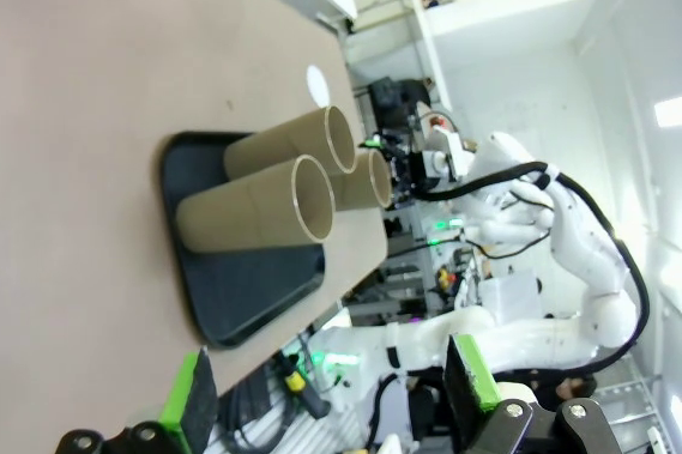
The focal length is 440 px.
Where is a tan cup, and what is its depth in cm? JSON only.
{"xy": [278, 206], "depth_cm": 39.1}
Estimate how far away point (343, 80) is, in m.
1.075
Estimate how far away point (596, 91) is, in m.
3.850
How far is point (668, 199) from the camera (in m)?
2.684
